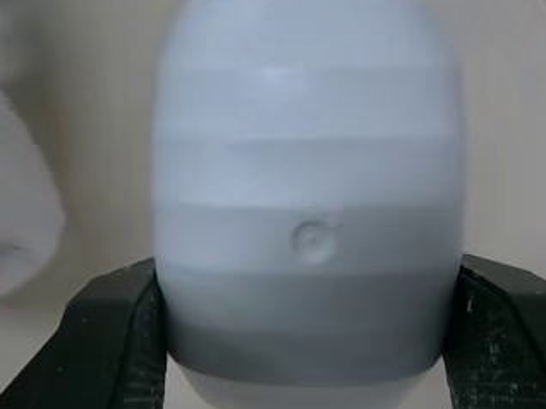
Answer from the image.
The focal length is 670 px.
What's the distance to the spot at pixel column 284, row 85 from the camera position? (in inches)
3.2 inches
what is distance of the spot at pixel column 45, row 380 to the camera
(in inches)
2.6 inches
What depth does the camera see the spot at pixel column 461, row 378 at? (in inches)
3.5 inches
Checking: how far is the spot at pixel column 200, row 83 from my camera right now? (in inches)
3.4 inches
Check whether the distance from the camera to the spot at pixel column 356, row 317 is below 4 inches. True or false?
True
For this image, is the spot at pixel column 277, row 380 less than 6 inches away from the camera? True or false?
True
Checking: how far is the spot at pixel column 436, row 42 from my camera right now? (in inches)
3.5 inches
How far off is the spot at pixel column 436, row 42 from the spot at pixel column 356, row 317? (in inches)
1.5 inches
